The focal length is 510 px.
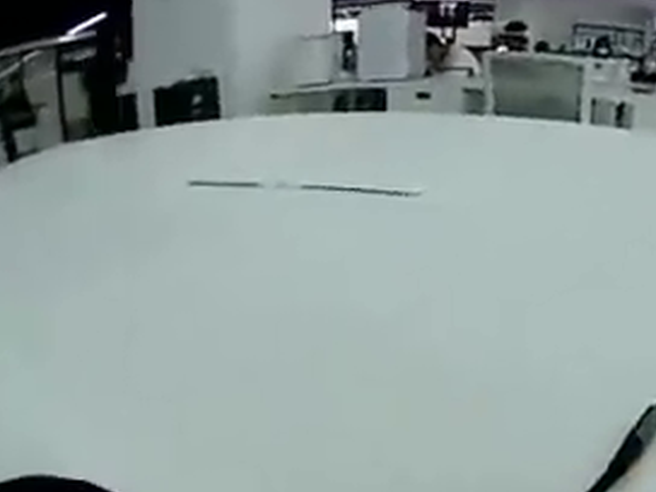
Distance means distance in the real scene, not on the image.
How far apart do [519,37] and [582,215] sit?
449.8 centimetres

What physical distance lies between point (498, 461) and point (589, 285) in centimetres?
14.5

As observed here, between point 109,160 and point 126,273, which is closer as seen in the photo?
point 126,273

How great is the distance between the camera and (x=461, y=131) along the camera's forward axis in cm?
76.3

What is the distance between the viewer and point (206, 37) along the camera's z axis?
3.080 m

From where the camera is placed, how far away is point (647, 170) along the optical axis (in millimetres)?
502

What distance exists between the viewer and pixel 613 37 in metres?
4.801

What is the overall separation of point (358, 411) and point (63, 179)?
90.3 cm

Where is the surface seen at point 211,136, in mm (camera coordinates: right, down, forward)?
(-249, -229, 1027)

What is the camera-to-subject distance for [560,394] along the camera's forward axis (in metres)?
0.164

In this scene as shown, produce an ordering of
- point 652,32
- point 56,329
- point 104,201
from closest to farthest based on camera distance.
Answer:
point 56,329, point 104,201, point 652,32

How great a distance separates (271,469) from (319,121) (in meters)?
0.905

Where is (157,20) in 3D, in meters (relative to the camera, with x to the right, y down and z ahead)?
(-1.301, -1.617, 3.273)

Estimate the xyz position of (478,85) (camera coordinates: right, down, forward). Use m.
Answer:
(0.676, -0.790, 2.300)

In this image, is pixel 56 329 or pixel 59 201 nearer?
pixel 56 329

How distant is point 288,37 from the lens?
3330mm

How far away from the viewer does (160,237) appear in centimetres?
41.2

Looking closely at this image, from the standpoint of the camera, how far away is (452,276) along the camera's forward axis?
0.272 m

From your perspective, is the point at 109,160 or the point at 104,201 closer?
the point at 104,201

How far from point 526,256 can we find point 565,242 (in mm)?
40

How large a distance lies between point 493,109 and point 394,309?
6.632 feet

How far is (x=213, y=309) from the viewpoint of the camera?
0.268m

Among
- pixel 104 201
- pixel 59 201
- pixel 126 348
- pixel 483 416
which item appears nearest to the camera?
pixel 483 416
